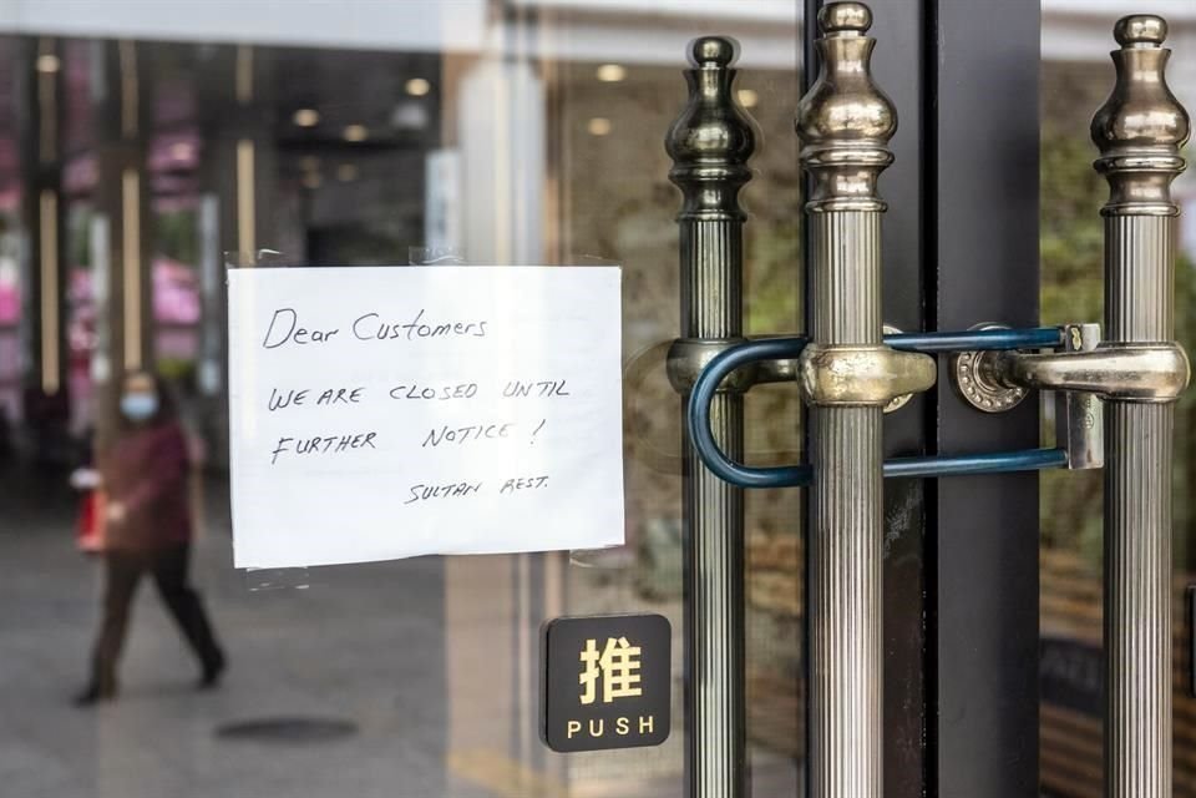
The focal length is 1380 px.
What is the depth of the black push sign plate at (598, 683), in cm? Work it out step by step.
Endpoints: (605, 616), (605, 749)
True size: about 8.2 cm
Size in pixels = 749 - 616 = 133 px
Depth = focal length * true size / size in pixels = 1380 * 8.2 / 133 = 85.1 cm
